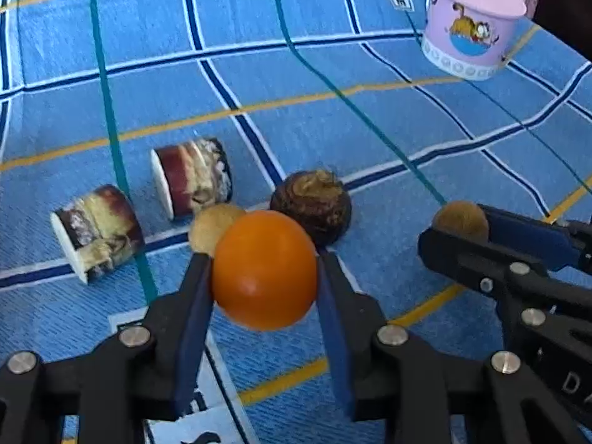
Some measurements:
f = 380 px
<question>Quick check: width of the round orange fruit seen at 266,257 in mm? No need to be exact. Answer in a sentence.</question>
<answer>In reality, the round orange fruit seen at 266,257 is 31 millimetres wide.</answer>
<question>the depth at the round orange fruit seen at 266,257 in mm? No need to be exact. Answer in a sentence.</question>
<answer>The distance from the camera to the round orange fruit seen at 266,257 is 108 millimetres.</answer>
